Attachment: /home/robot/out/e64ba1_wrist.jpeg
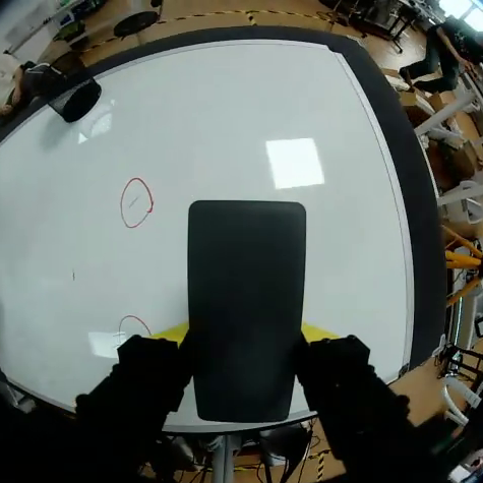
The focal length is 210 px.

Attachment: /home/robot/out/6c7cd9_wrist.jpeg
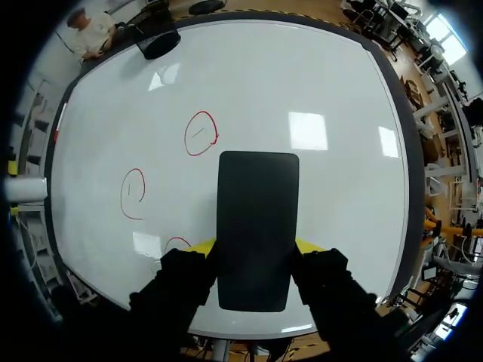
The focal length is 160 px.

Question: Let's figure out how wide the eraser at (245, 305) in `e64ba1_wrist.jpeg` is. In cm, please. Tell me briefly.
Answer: 4.9cm, roughly.

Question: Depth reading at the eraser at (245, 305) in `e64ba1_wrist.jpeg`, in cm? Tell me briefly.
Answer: It's about 8.6cm away.

